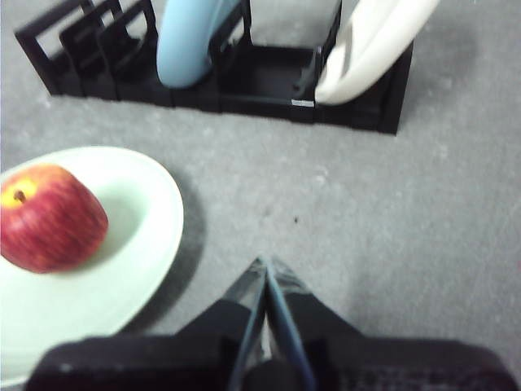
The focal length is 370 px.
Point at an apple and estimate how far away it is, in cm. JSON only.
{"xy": [54, 221], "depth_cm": 23.3}
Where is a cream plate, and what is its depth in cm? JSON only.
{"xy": [50, 309], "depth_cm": 25.7}
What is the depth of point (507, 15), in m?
0.463
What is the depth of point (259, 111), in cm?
37.4
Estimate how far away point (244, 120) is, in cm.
37.8
